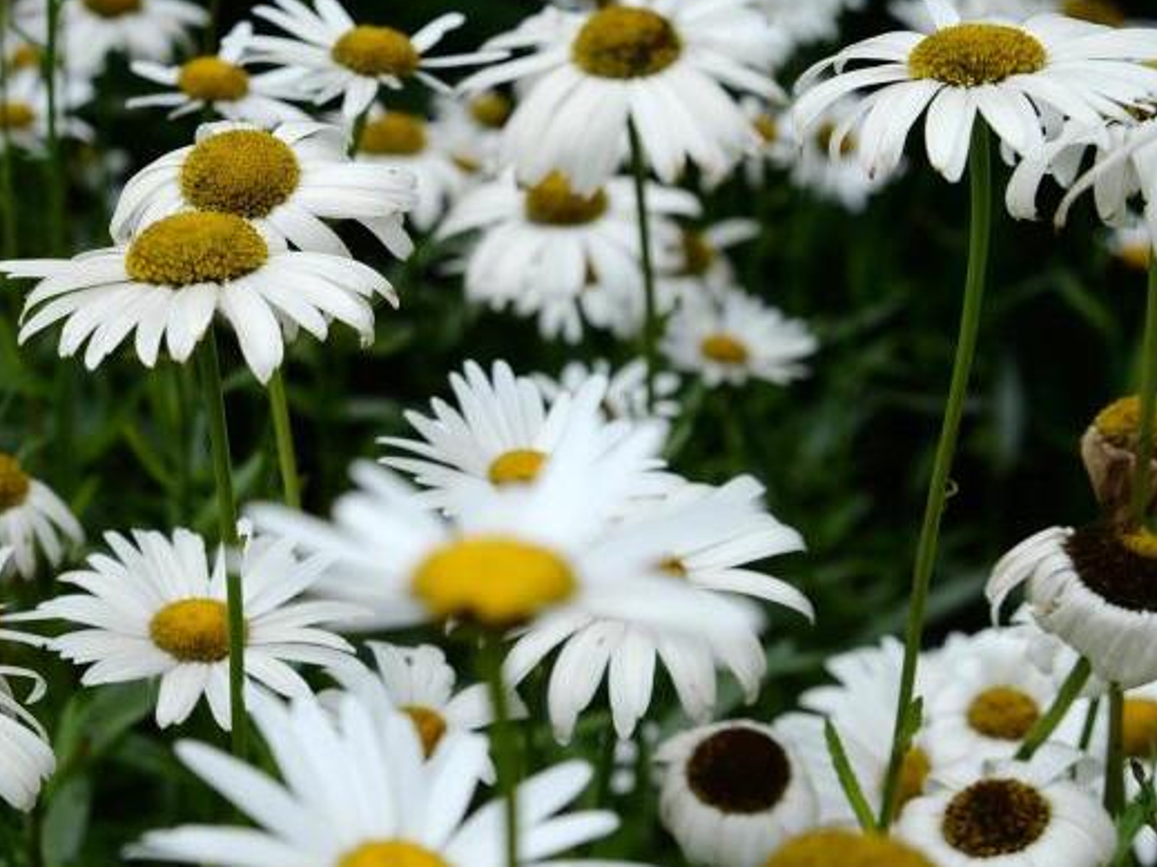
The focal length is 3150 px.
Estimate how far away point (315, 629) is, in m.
0.744
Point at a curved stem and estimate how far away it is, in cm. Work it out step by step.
Position in the image: (941, 453)
Edge pixels: (888, 827), (982, 119)
Span in the image = √((982 - 888)² + (827 - 119)²) = 714 px
Actual span ≈ 16.4 cm
Depth = focal length · actual span / span in the image = 3150 · 16.4 / 714 = 72.4 cm
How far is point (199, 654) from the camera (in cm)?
75.6
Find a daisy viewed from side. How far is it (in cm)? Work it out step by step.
Position in the image: (190, 620)
Edge pixels: (36, 611), (351, 647)
Span in the image = √((351 - 36)² + (647 - 611)²) = 317 px
Actual span ≈ 7.6 cm
Depth = focal length · actual span / span in the image = 3150 · 7.6 / 317 = 75.5 cm
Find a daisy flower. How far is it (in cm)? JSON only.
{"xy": [195, 293], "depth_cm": 70.1}
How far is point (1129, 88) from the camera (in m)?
0.737
